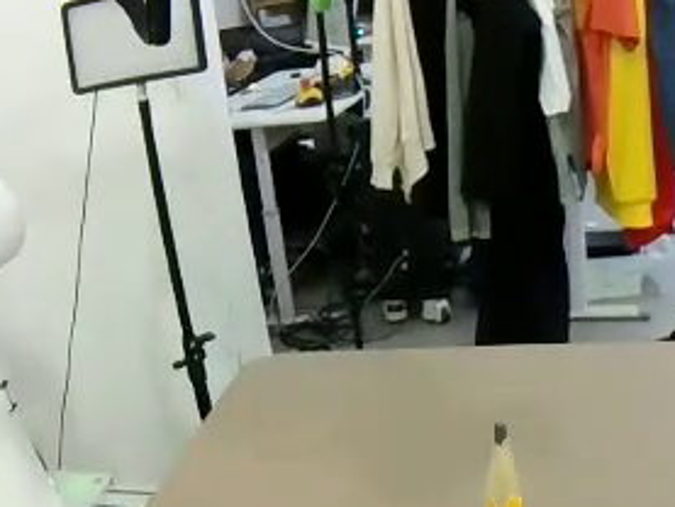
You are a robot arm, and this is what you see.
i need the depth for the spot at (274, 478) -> around 74.9cm
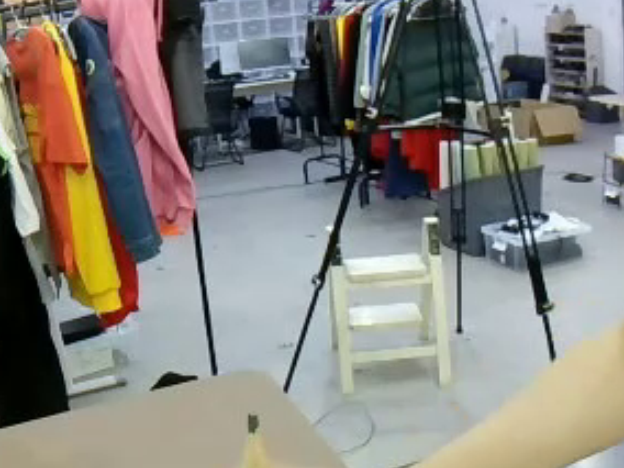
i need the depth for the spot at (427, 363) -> around 316.7cm
